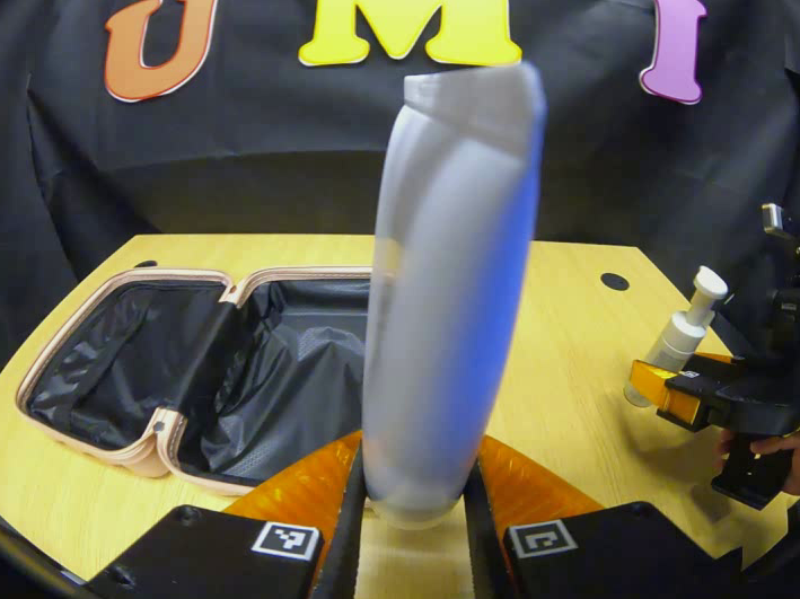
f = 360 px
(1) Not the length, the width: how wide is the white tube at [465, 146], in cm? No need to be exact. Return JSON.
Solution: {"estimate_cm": 3}
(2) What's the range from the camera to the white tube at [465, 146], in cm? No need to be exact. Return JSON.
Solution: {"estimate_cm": 6}
